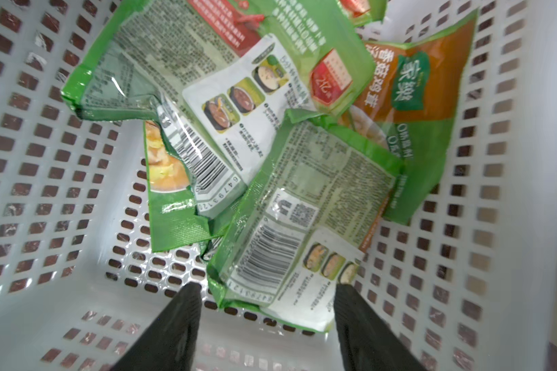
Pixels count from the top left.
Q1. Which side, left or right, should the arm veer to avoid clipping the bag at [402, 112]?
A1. left

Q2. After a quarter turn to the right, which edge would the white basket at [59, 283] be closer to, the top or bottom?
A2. top

